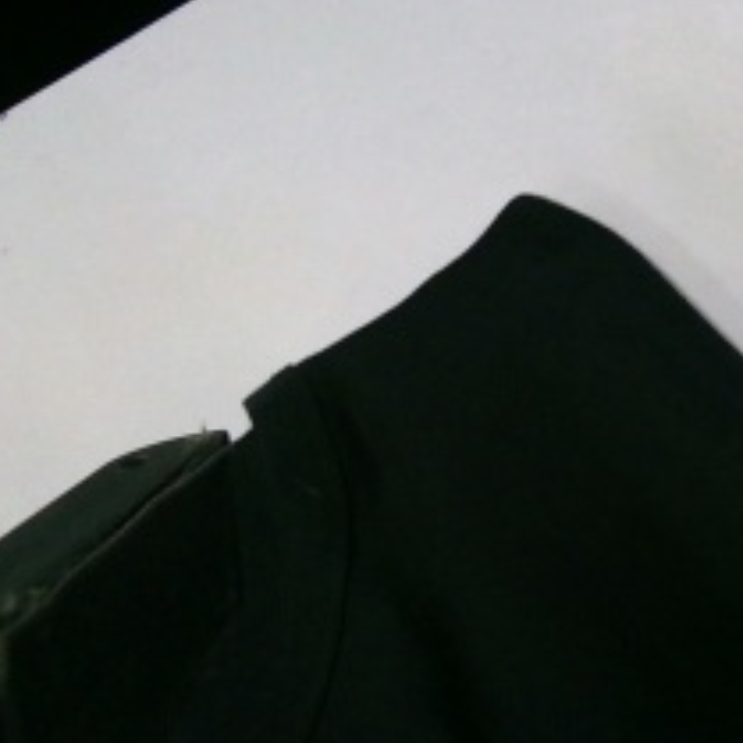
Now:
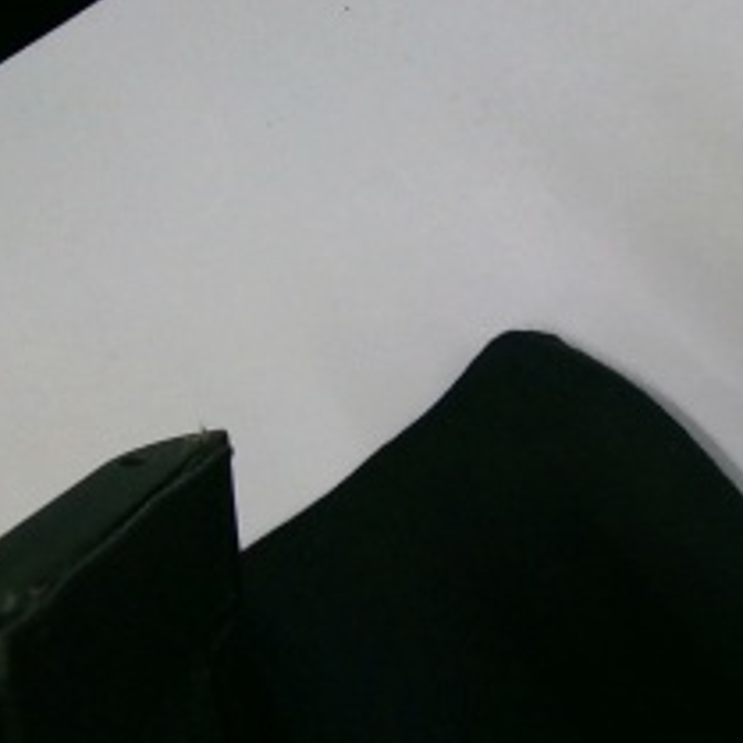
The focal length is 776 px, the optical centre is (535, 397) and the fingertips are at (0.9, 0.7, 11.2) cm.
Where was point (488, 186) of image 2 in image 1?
[509, 110]
